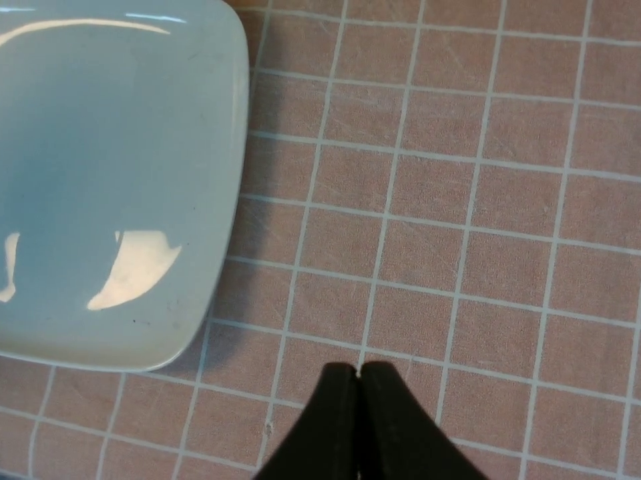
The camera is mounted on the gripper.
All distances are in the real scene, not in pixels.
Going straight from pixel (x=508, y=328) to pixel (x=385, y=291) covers 70 millimetres.
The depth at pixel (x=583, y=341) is 320 millimetres.
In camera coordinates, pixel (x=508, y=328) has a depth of 329 millimetres.
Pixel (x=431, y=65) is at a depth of 362 millimetres.
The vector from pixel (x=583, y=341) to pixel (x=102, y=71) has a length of 336 millimetres.
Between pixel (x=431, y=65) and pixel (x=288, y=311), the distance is 169 millimetres.
